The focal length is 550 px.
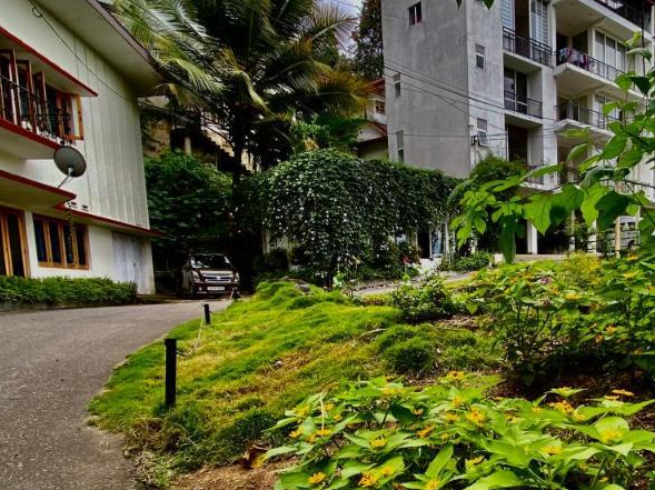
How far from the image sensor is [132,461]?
2878 millimetres

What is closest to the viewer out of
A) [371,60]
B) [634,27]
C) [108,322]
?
[108,322]

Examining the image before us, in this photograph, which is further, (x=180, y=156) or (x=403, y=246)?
(x=180, y=156)

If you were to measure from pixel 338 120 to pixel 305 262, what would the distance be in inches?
262

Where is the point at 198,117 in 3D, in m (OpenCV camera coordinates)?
(-4.02, -4.13, 21.63)

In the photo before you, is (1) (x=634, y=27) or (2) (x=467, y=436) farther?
(1) (x=634, y=27)

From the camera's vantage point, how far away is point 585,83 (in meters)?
23.3

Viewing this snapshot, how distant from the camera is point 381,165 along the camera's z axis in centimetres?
1584

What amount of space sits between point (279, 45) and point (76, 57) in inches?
224

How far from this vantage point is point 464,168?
799 inches

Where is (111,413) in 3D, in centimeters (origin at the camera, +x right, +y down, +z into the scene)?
(-126, 106, 363)

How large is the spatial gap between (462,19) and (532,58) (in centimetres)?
363

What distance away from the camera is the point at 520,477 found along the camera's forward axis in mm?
1034

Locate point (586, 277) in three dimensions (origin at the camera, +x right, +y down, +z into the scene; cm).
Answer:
(166, 19, 330)

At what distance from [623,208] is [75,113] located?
634 inches

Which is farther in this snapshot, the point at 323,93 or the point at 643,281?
the point at 323,93

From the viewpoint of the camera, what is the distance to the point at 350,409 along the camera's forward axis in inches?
68.9

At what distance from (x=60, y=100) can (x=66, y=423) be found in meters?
13.8

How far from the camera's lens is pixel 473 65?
65.8 ft

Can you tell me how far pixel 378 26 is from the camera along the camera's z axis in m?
31.6

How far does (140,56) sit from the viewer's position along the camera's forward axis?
17.4 m

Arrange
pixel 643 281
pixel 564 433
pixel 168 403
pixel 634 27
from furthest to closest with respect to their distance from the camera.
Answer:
1. pixel 634 27
2. pixel 168 403
3. pixel 643 281
4. pixel 564 433

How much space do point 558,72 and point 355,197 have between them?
505 inches
